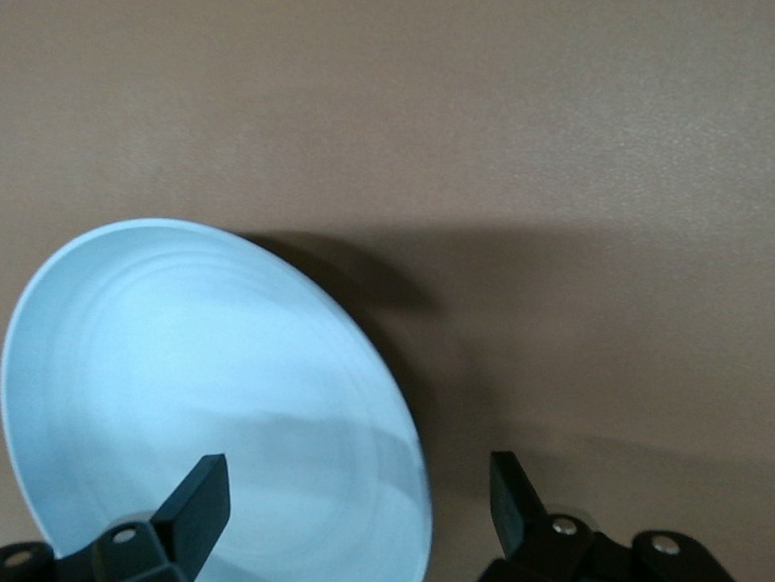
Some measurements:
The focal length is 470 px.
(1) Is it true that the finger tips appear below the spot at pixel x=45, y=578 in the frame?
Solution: No
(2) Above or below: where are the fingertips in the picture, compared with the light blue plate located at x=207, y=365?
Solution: Below
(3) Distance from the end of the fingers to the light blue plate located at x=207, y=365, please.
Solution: Roughly 8.3 cm
